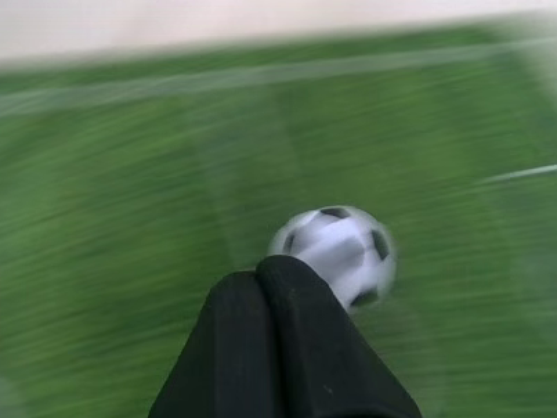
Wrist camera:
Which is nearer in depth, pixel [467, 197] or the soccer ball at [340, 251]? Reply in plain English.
Measured from the camera, the closer of pixel [467, 197] and the soccer ball at [340, 251] is the soccer ball at [340, 251].
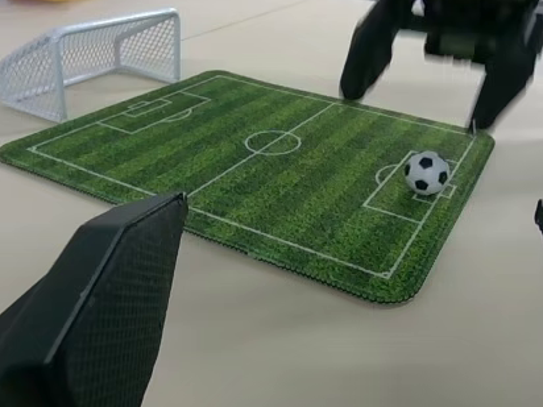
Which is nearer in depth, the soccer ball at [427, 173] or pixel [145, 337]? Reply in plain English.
Measured from the camera, the closer of the soccer ball at [427, 173] and pixel [145, 337] is pixel [145, 337].
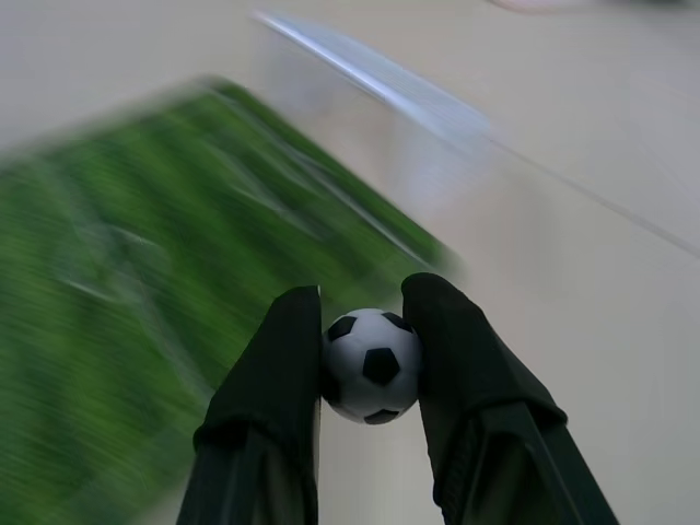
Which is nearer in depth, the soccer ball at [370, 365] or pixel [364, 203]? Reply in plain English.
Measured from the camera, the closer of the soccer ball at [370, 365] and pixel [364, 203] is the soccer ball at [370, 365].
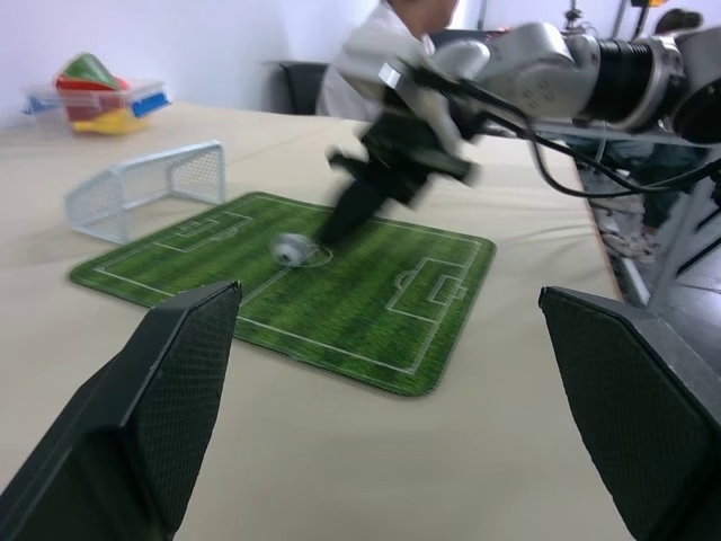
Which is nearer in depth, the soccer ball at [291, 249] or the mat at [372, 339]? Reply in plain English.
Measured from the camera, the closer of the soccer ball at [291, 249] and the mat at [372, 339] is the mat.
